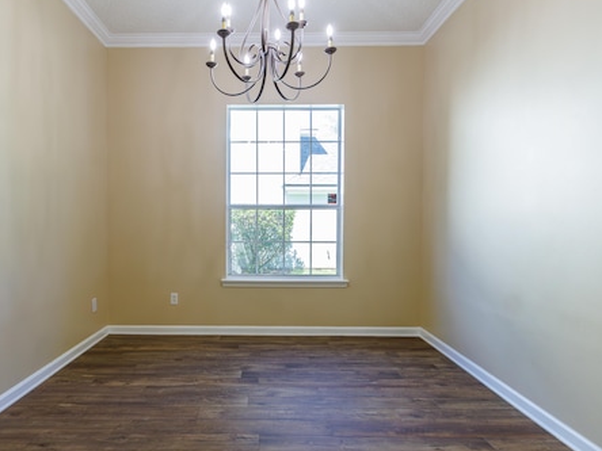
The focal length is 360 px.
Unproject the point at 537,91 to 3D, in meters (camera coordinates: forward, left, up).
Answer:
(2.21, -1.34, 0.77)

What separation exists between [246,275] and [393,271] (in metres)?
1.50

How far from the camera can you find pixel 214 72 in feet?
11.7

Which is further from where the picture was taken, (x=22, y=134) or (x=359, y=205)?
(x=359, y=205)

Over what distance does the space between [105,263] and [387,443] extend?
9.64ft

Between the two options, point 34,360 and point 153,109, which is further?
point 153,109

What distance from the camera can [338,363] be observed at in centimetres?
295

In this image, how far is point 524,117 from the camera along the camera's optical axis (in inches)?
91.6

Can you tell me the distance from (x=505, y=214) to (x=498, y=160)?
0.38m

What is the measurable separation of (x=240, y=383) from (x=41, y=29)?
2.90m

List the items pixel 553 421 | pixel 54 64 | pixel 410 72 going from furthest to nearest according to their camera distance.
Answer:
pixel 410 72 → pixel 54 64 → pixel 553 421

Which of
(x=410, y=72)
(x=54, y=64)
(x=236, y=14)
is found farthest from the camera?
(x=410, y=72)

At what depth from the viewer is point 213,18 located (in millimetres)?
3212

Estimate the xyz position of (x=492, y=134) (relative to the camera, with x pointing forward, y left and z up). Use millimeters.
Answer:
(2629, -1307, 624)

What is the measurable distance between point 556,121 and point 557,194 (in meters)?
0.40

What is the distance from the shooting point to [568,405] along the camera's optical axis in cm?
199

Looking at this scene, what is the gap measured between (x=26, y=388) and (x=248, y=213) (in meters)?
2.30

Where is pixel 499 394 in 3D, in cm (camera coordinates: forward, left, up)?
(250, -130, -113)

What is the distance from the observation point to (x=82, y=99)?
3018 millimetres

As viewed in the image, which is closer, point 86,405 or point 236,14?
point 86,405

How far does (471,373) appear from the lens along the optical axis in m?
2.84

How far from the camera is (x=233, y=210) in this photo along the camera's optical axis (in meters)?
3.70

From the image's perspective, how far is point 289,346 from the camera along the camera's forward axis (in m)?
3.32
